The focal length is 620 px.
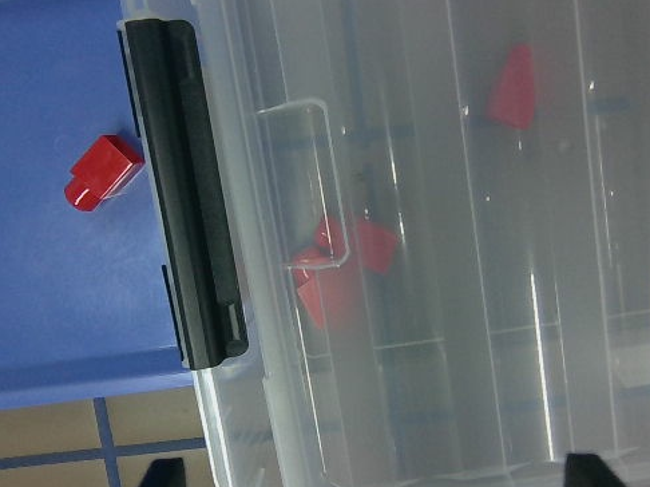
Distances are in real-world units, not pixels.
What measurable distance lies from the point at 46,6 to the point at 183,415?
0.33 metres

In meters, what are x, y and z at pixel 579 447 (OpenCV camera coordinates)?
(0.117, 0.094, 0.284)

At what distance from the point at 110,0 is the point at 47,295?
0.23 meters

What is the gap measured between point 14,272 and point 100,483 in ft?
0.62

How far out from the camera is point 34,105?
462 mm

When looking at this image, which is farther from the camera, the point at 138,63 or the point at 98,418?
the point at 98,418

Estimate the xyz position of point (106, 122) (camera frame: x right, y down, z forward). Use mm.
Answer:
(-164, -91, 463)

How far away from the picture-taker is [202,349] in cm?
23.5

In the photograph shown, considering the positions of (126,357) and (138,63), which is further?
(126,357)

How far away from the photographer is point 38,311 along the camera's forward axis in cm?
49.3

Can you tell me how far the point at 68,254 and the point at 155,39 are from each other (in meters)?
0.31

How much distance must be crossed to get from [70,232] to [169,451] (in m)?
0.19

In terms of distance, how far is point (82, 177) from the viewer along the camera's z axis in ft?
1.43

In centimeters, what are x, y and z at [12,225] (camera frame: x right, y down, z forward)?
(-24.2, -1.4, 47.9)

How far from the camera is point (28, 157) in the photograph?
1.540 feet

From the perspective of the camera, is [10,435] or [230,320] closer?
[230,320]

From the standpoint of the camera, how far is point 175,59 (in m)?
0.23

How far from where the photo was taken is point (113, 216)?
18.77 inches

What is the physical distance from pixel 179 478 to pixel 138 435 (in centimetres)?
39.3

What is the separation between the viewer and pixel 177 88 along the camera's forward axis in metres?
0.23

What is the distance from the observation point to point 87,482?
0.51 metres
